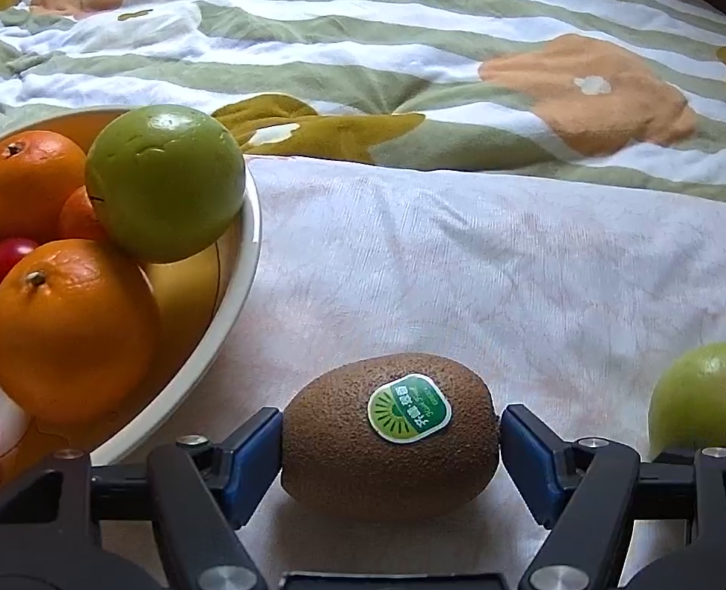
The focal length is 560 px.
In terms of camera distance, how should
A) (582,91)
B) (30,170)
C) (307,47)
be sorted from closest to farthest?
1. (30,170)
2. (582,91)
3. (307,47)

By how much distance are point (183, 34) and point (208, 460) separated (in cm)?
79.3

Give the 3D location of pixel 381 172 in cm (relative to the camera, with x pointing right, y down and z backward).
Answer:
(0.8, -5.8, -26.5)

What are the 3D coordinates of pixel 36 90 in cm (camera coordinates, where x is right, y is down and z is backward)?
(-48.7, -30.0, -69.3)

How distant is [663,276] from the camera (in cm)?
21.6

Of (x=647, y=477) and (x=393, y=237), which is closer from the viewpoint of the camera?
(x=647, y=477)

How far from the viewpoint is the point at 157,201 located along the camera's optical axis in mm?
163

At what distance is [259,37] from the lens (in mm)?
733

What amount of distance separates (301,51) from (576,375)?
64.2 cm

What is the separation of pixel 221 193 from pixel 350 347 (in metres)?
0.069

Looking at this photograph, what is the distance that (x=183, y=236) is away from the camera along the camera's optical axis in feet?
0.562

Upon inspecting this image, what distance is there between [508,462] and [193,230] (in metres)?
0.116

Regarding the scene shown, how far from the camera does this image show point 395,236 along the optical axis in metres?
0.229

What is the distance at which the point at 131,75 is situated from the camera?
0.686 m

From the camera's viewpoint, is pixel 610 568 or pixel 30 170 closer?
pixel 610 568

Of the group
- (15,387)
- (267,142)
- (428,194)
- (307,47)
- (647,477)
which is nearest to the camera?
(647,477)

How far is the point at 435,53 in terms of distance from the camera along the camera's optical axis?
0.691 m

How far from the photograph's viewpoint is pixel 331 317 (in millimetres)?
204

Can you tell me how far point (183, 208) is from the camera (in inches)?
6.57

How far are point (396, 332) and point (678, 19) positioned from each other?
0.998m

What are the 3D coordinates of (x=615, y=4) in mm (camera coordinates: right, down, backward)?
(438, -513, -824)

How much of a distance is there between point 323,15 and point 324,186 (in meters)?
0.627

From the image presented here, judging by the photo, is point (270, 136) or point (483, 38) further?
point (483, 38)
